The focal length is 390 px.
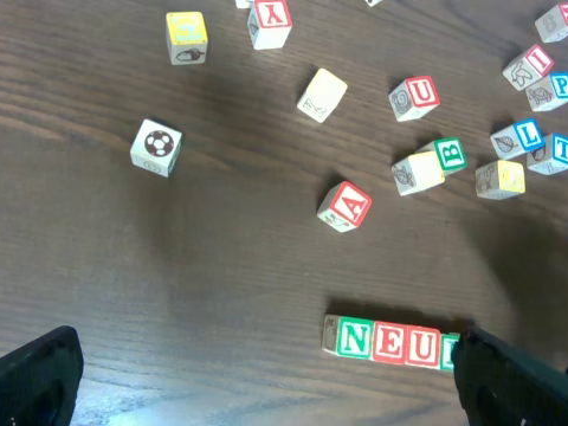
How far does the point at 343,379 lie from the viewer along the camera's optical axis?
32.0 centimetres

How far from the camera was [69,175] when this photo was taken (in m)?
0.29

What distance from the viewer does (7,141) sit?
0.928ft

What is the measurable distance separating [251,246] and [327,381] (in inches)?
4.98

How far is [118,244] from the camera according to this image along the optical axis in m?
0.29

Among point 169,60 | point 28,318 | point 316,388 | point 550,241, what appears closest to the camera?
point 28,318

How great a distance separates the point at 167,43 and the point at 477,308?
0.38m

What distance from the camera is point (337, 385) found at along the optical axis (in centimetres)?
31.7

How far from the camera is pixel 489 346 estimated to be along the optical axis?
83mm

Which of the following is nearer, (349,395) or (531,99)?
(349,395)

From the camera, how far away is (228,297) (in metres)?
0.31

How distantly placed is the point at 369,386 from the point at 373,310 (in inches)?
2.45

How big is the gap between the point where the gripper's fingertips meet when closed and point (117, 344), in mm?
225

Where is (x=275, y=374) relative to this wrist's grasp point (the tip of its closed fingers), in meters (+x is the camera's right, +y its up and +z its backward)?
(-0.002, -0.094, -0.210)

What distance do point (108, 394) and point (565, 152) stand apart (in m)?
0.47

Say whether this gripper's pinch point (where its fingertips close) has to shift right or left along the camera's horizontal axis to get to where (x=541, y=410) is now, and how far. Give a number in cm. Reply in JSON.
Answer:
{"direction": "right", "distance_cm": 4.9}

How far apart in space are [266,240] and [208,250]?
0.05 m

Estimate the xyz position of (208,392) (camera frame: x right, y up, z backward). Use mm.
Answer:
(-57, -136, -288)

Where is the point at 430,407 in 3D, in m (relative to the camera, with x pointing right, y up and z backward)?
(0.126, -0.168, -0.336)

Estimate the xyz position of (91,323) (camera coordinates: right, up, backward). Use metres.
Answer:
(-0.142, -0.081, -0.274)

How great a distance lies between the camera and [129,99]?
316 mm

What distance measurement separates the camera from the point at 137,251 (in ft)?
0.96

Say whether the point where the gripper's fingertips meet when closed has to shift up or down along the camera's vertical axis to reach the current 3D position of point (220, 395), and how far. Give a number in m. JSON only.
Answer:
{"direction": "down", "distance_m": 0.106}

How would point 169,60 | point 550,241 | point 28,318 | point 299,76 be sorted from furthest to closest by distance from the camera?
point 550,241, point 299,76, point 169,60, point 28,318

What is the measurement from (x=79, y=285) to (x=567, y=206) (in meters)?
0.49

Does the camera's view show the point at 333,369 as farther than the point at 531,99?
No

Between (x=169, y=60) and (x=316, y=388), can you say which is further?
(x=169, y=60)
